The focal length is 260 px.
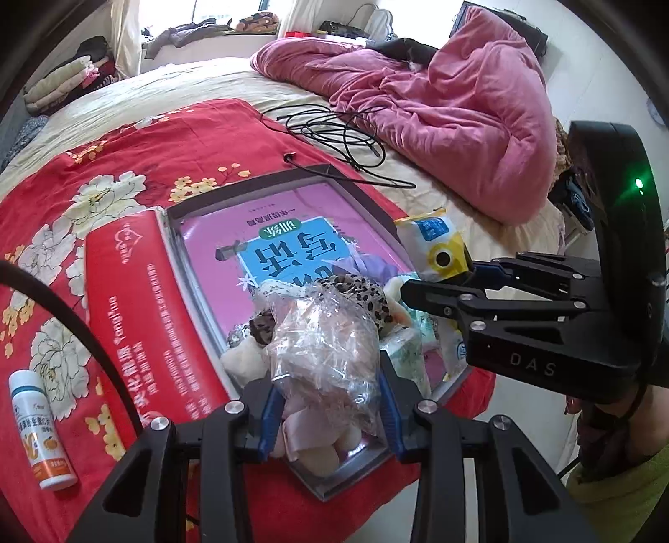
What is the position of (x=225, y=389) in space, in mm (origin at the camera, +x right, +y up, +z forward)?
(-55, -50, 118)

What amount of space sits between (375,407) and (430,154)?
465 mm

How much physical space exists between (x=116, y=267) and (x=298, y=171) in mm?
254

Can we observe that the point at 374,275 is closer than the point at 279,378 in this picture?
No

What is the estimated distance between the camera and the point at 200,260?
0.233 m

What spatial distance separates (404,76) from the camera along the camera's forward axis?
465 mm

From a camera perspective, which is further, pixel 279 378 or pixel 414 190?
pixel 414 190

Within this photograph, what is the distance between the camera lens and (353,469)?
0.498 ft

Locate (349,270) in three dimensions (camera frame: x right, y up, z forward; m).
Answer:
(0.015, 0.018, 0.213)

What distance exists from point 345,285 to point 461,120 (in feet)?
1.433

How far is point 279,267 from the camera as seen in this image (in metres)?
0.250

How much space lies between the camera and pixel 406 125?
42.0 centimetres

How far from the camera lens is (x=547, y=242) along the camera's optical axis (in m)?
0.504

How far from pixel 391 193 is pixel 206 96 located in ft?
2.071

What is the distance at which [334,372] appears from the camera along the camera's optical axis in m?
0.092

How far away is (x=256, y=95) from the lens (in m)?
0.561

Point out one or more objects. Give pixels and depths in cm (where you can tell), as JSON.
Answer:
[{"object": "orange label", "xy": [39, 430]}, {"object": "red-and-white carton", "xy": [134, 300], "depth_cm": 11.8}, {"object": "red floral bedspread", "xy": [138, 138], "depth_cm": 32.8}]

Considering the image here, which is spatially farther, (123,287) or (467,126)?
(467,126)
